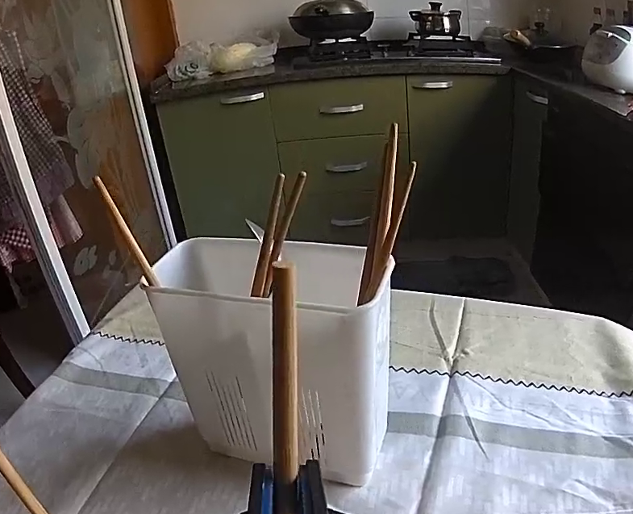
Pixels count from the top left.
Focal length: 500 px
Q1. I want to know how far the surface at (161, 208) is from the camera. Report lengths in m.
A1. The surface at (161, 208) sits about 1.72 meters away.

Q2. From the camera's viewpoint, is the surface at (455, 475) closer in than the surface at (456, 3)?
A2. yes

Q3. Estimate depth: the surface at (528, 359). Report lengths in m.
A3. Maybe 0.42 meters.

